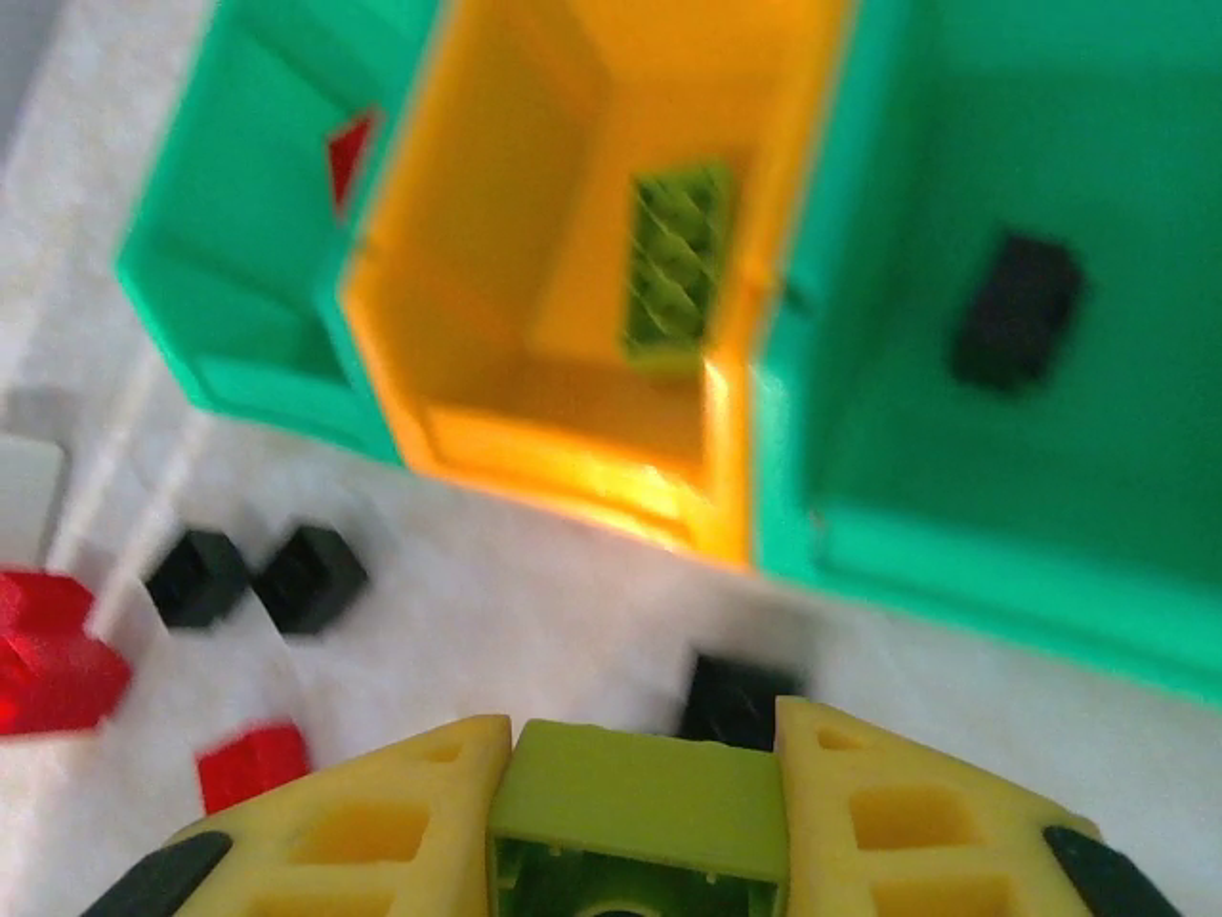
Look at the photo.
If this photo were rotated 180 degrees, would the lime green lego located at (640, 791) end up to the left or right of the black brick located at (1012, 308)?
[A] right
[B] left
A
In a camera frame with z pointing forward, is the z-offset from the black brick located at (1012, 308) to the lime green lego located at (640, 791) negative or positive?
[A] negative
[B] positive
A
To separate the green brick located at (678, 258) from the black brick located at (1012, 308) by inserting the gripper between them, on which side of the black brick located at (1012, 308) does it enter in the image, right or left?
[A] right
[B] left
B
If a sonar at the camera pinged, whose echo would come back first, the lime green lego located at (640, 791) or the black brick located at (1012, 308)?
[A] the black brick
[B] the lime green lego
B
